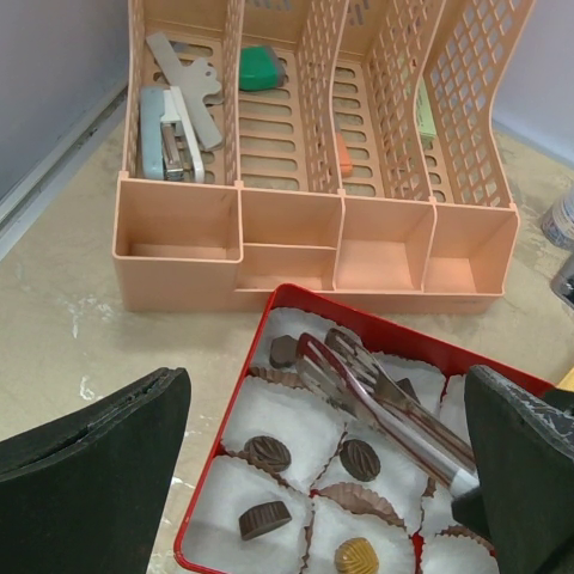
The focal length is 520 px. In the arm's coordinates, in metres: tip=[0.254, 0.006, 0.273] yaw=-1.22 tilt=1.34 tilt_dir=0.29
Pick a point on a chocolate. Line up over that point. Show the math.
Chocolate: pixel (264, 517)
Where the gripper would land: (238, 491)
Offset right in the image ≈ 0.019 m
Offset up in the image ≈ -0.017 m
Image right, in the arm's axes = (cos(yaw), sin(yaw)) = (cos(-1.22), sin(-1.22)) = (0.344, -0.939)
Image up, in the arm's axes = (-sin(yaw), cos(yaw)) = (0.939, 0.344)
Move = offset right × image right + offset up × image up = 0.019 × (0.344, -0.939) + (-0.017) × (0.939, 0.344) = (-0.009, -0.024) m
Target = tip + move = (0.254, 0.006) + (-0.009, -0.024) = (0.245, -0.018) m
Length of the move = √((-0.009)² + (-0.024)²) = 0.026 m
Already lined up (within 0.02 m)? 0.026 ≥ 0.02, so no
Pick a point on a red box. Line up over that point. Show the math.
Red box: pixel (388, 337)
Where the gripper would land: (238, 491)
Offset right in the image ≈ 0.104 m
Offset up in the image ≈ 0.118 m
Image right, in the arm's axes = (cos(yaw), sin(yaw)) = (cos(-1.22), sin(-1.22)) = (0.344, -0.939)
Image up, in the arm's axes = (-sin(yaw), cos(yaw)) = (0.939, 0.344)
Move = offset right × image right + offset up × image up = 0.104 × (0.344, -0.939) + 0.118 × (0.939, 0.344) = (0.147, -0.057) m
Target = tip + move = (0.254, 0.006) + (0.147, -0.057) = (0.401, -0.051) m
Length of the move = √(0.147² + (-0.057)²) = 0.158 m
Already lined up (within 0.02 m)? 0.158 ≥ 0.02, so no
